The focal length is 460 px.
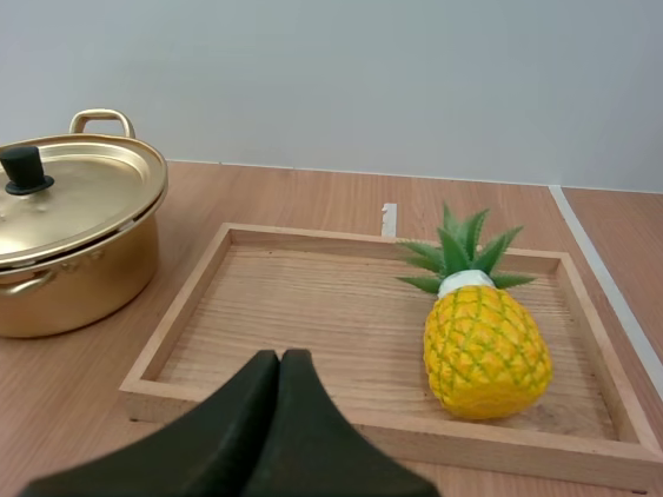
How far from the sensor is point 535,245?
1.237ft

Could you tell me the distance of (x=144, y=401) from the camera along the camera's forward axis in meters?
0.235

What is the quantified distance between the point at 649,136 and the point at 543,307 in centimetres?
24.0

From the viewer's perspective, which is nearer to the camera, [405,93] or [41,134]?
[405,93]

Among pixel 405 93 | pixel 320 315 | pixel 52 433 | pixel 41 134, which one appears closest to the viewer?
pixel 52 433

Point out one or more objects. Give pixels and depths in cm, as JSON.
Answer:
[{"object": "wooden tray", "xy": [309, 300], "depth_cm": 31.0}, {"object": "small yellow pineapple", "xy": [481, 343], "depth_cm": 20.8}]

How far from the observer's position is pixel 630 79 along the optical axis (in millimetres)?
390

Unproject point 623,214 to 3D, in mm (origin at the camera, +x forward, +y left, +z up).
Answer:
(417, -270, 31)

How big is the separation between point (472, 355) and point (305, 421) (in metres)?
0.149

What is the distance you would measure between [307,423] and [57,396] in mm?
244

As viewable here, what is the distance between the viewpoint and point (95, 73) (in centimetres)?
45.6

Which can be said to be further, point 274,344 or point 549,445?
point 274,344

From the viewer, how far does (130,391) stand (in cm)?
23.3

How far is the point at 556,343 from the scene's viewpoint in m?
0.278

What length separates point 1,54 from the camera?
45.7 centimetres

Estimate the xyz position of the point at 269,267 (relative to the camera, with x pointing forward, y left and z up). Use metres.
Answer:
(0.339, 0.046, -0.014)

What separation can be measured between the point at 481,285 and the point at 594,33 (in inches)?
10.75

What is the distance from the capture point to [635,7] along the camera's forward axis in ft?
1.173
